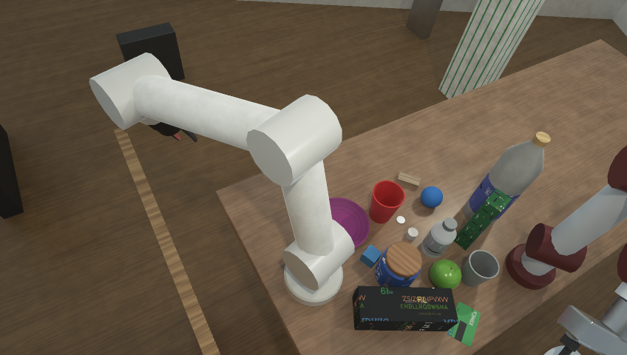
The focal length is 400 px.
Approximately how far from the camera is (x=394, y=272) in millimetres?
858

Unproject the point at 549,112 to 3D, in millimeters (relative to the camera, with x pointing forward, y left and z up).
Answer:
(1347, -793, 217)

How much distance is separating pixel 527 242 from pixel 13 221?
213.1 centimetres

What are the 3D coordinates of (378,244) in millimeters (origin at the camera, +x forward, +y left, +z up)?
(999, -161, -167)

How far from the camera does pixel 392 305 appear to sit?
839 millimetres

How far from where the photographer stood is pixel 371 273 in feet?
3.126

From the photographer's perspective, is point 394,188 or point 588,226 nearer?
point 588,226

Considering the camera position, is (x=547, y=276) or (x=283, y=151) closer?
(x=283, y=151)

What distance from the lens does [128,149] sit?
726 mm

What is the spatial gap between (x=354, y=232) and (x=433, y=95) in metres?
1.938

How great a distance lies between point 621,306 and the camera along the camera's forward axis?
0.633 m

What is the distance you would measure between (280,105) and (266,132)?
1.965 m

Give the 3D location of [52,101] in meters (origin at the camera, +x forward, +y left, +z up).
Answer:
(2.338, 1.519, 0.442)

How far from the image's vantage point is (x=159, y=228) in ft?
2.102

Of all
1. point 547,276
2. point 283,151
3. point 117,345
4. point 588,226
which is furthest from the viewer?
point 117,345

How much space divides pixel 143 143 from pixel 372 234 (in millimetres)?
1662

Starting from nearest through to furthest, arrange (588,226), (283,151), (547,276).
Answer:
(283,151)
(588,226)
(547,276)

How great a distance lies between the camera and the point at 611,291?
1957 mm

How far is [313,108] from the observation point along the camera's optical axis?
0.605 m

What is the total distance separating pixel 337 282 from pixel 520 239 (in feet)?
1.690

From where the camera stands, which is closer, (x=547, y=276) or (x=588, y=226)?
(x=588, y=226)

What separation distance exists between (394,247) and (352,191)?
24.2 centimetres

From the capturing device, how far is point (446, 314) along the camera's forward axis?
0.839 m
